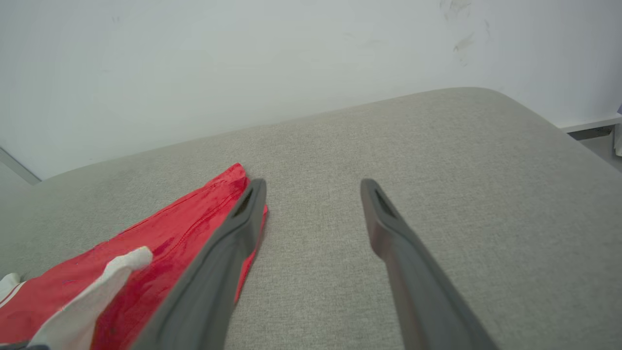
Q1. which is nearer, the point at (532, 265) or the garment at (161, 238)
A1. the point at (532, 265)

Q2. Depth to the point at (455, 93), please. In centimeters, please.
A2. 42.4 centimeters

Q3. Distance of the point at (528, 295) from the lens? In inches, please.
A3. 6.8 inches

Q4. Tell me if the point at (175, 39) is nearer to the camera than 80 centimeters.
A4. yes

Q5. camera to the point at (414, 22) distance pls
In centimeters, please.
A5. 51.4 centimeters

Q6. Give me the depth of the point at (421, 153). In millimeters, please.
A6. 305 millimeters

